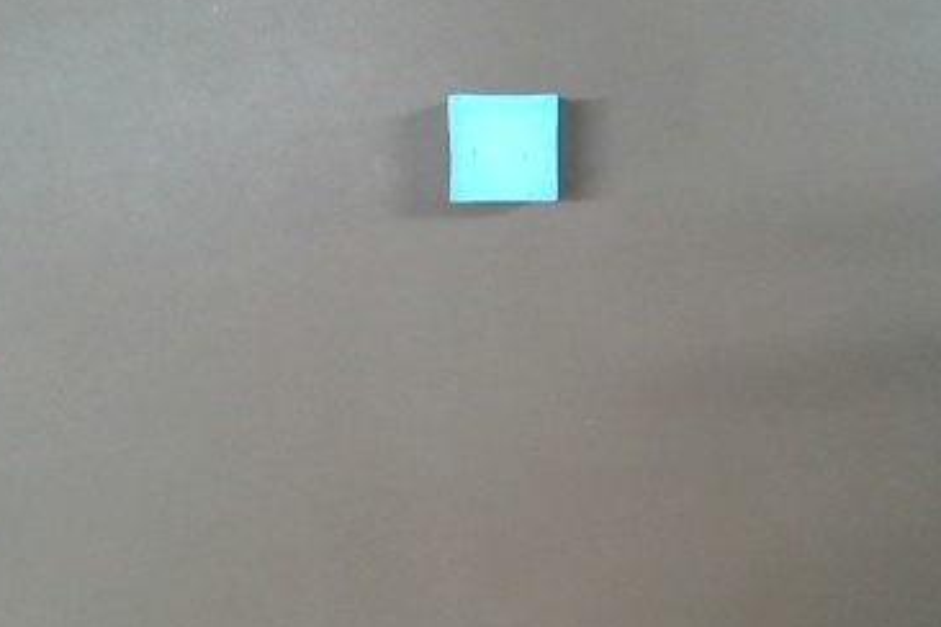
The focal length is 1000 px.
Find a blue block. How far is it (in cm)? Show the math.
Pixel: (505, 134)
Opposite edges: (451, 147), (556, 147)
Apparent size = 556 - 451 = 105 px
True size ≈ 6.0 cm
Depth = focal length * true size / apparent size = 1000 * 6.0 / 105 = 57.1 cm
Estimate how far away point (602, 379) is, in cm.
64.3
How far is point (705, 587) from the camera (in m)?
0.67
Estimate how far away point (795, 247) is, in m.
0.62
